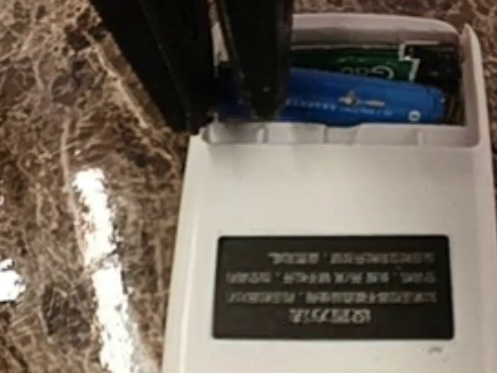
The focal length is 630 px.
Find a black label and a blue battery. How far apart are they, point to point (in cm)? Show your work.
Black label: at (284, 286), depth ≈ 9.6 cm
Blue battery: at (324, 97), depth ≈ 10.8 cm
Gap in the image plane ≈ 3.3 cm
Depth gap = 10.8 − 9.6 = 1.2 cm
Total distance = √(gap in the image plane² + depth gap²) = √(3.3² + 1.2²) = 3.5 cm
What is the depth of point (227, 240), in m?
0.10
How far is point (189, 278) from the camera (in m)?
0.10
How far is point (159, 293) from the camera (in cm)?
11.7
